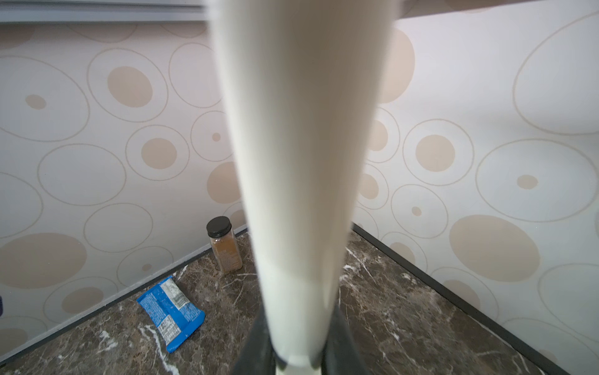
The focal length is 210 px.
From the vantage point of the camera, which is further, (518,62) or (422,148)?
(422,148)

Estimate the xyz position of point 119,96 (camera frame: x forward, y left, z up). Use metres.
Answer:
(0.341, 0.291, 0.136)

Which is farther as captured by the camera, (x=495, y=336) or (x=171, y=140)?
(x=171, y=140)

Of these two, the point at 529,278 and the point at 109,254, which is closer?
the point at 529,278

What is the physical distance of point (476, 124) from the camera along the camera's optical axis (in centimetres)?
28.3

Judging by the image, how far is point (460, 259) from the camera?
1.191 feet

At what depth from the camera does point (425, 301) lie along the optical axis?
1.177 feet

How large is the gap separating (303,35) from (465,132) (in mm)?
356

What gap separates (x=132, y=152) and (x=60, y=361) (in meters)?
0.319

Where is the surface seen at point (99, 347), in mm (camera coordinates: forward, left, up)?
(333, 316, -239)

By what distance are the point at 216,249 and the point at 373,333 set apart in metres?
0.296

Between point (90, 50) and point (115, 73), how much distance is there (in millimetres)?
34

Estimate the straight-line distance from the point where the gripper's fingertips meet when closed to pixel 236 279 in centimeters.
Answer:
36.4

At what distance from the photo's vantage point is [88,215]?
37.3 cm

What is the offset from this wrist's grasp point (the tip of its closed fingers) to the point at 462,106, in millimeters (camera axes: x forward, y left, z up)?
(193, -226, 152)

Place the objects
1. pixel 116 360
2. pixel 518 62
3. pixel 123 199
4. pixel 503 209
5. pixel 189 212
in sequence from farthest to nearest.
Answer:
pixel 189 212
pixel 123 199
pixel 116 360
pixel 503 209
pixel 518 62

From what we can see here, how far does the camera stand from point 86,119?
32.7cm

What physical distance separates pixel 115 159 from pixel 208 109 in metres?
0.183

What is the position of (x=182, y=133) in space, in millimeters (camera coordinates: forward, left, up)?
(418, 230, 97)

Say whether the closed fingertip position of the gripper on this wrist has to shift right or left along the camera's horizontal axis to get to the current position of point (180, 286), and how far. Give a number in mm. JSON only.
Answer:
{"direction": "left", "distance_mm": 232}

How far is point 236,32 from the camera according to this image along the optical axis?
3.6cm

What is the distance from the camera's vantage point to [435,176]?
350 millimetres

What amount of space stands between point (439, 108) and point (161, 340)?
54.6 centimetres

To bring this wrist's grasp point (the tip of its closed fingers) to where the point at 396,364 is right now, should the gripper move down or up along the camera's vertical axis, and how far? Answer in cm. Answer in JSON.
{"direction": "down", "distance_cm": 18.2}

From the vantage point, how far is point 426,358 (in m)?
0.296

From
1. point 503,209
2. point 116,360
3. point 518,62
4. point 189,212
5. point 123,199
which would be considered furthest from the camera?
point 189,212

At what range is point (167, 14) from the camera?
12.56 inches
